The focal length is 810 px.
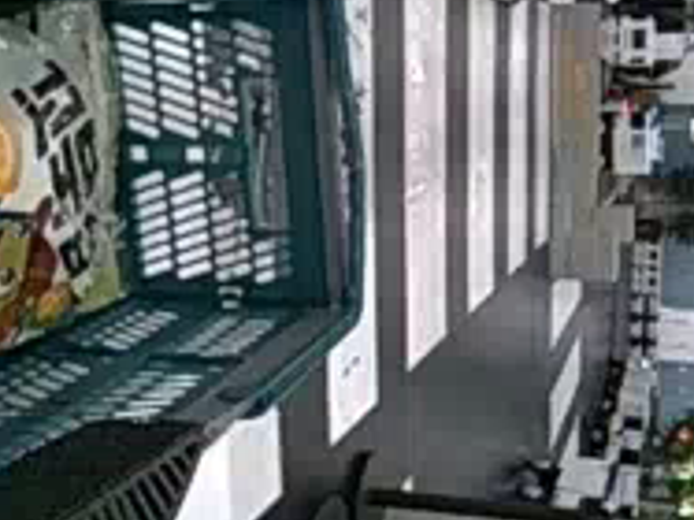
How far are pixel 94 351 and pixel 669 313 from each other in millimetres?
15182

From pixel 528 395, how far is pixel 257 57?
575.3 cm

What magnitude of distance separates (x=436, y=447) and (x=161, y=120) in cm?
346.9

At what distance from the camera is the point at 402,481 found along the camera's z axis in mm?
3413

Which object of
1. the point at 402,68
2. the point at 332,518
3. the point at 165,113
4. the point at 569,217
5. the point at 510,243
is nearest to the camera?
the point at 165,113

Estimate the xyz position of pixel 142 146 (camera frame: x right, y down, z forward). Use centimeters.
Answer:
(-11.9, -6.9, 51.0)

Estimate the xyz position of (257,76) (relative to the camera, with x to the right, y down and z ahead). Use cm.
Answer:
(-4.8, -10.5, 46.7)

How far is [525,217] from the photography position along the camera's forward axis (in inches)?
214.23

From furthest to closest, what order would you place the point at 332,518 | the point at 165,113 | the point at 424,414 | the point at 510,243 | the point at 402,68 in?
the point at 510,243
the point at 424,414
the point at 402,68
the point at 332,518
the point at 165,113

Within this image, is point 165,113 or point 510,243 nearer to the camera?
point 165,113

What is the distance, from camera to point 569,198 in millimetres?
6746

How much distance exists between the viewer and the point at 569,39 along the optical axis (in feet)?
21.33

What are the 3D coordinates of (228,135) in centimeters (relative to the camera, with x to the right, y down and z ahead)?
(-6.6, -7.3, 48.4)

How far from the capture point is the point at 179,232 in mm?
515

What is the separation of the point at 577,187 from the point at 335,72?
6791 mm

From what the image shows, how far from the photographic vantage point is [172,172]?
506 mm

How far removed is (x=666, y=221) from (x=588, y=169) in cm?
754.5

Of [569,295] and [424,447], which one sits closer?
[424,447]

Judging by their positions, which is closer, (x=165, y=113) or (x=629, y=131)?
(x=165, y=113)

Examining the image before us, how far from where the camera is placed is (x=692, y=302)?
1409.4 cm

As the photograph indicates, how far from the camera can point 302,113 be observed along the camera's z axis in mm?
458

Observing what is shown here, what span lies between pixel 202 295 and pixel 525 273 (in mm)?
5216

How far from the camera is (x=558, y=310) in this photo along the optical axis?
7128 millimetres
